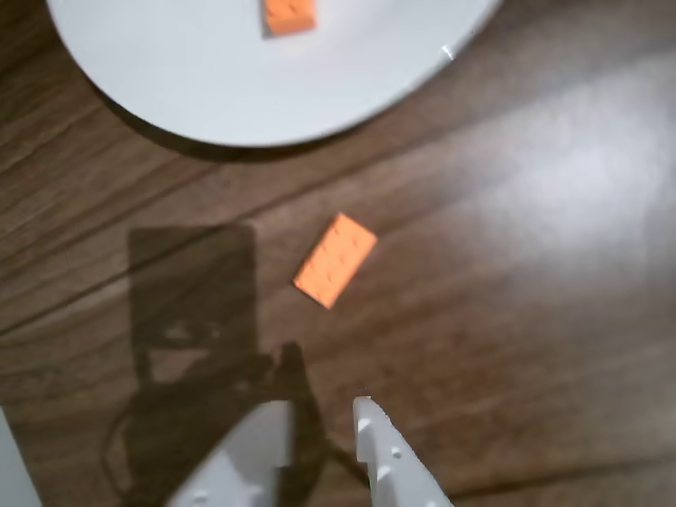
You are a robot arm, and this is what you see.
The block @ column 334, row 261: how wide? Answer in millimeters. Approx. 19 mm
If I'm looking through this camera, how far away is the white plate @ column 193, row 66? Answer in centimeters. Approx. 15.3 cm
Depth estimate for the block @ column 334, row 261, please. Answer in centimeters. Approx. 14.6 cm
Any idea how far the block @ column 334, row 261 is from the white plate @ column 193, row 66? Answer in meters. Approx. 0.100 m
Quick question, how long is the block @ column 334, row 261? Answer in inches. Approx. 1.3 in
